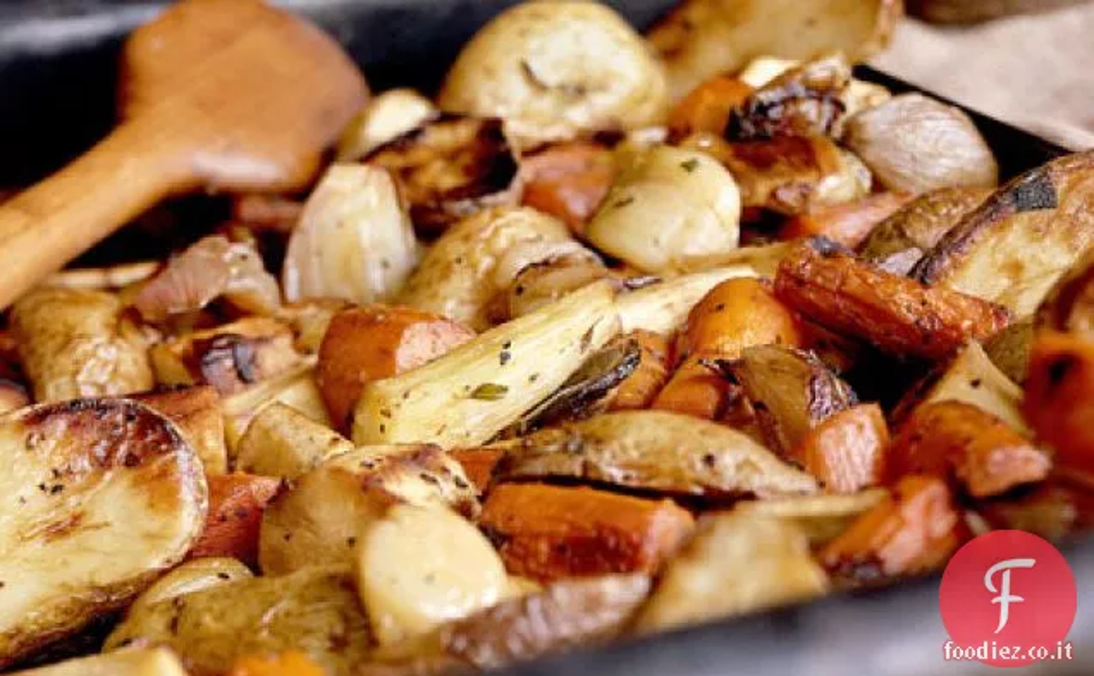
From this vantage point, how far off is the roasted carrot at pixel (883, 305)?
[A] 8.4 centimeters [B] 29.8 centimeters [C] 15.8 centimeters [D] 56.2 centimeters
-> [D]
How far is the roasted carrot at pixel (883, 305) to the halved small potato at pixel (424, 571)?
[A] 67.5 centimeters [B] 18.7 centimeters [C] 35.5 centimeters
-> [B]
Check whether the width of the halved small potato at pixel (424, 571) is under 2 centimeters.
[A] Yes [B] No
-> [B]
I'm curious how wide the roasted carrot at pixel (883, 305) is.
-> 2.0 centimeters
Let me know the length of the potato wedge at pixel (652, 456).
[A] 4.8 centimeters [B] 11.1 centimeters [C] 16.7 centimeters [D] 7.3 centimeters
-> [D]
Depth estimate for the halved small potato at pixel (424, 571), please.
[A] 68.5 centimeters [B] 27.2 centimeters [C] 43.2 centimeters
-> [C]
